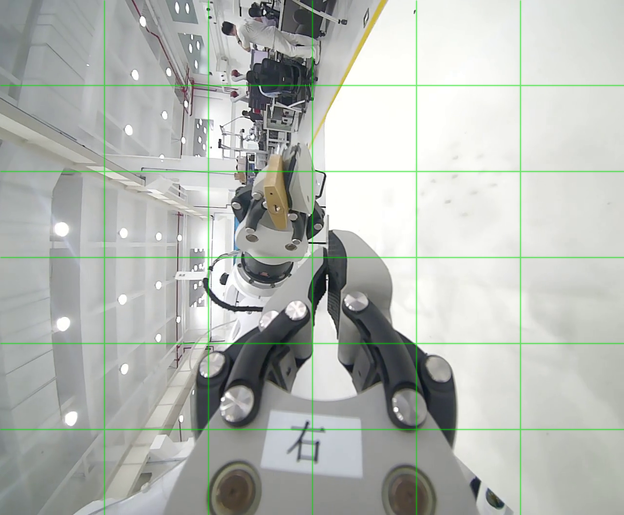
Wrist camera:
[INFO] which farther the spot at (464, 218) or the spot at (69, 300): the spot at (69, 300)
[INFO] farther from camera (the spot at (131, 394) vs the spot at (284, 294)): the spot at (131, 394)
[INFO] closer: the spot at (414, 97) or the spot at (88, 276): the spot at (414, 97)
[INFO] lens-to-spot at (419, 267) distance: 276 mm
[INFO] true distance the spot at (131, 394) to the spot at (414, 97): 6744 mm
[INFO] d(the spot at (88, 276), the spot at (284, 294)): 5417 mm
